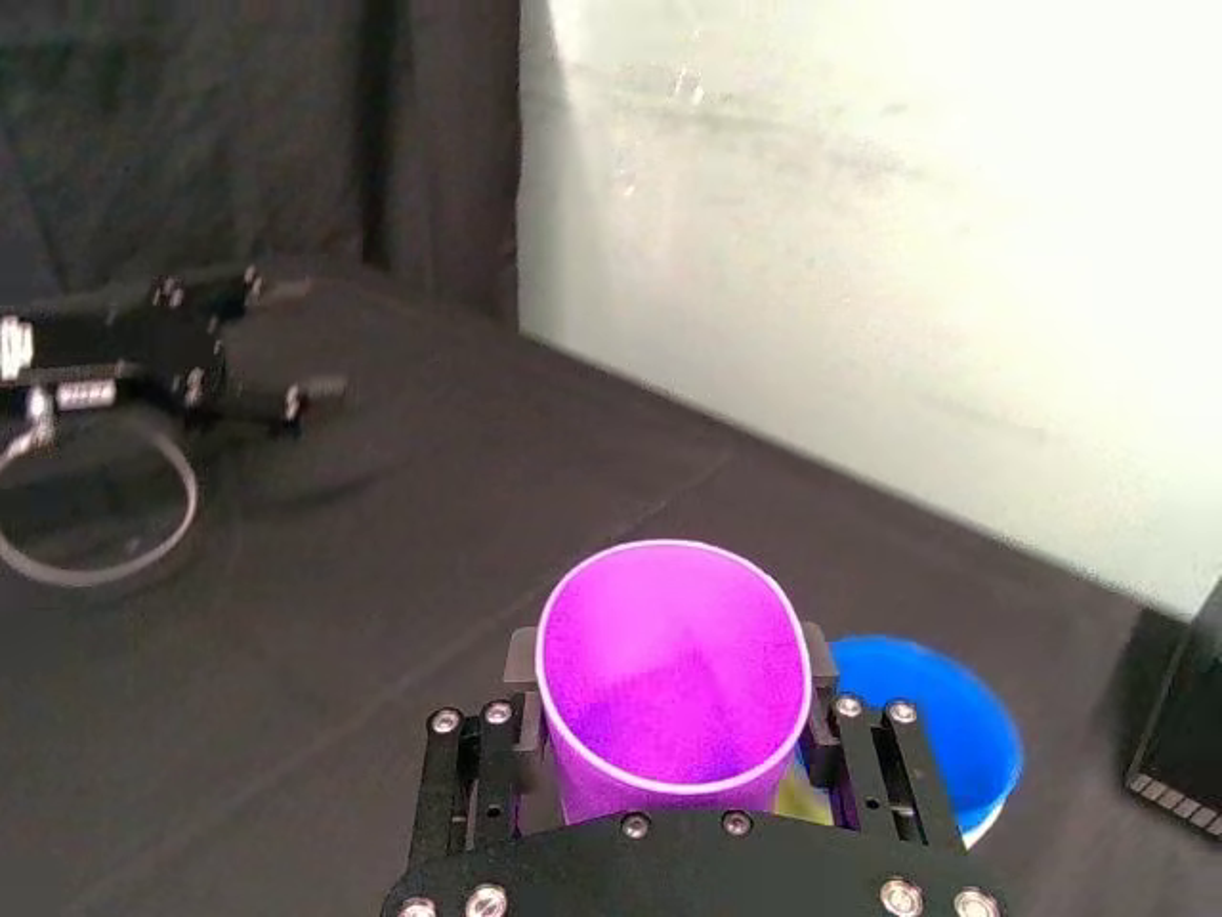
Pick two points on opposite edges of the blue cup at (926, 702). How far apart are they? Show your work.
Actual size ~ 5.9 cm
Opposite edges: (873, 637), (1005, 798)
Size in pixels = sqrt((1005 - 873)**2 + (798 - 637)**2) = 208 px
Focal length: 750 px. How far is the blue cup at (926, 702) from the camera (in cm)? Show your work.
Distance from the camera = focal length * actual size / size in pixels = 750 * 5.9 / 208 = 21.3 cm
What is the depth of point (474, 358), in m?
0.63
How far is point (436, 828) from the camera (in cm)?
13.8
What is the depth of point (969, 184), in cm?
62.9
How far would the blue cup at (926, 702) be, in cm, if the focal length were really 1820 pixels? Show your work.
Distance from the camera = focal length * actual size / size in pixels = 1820 * 5.9 / 208 = 51.6 cm
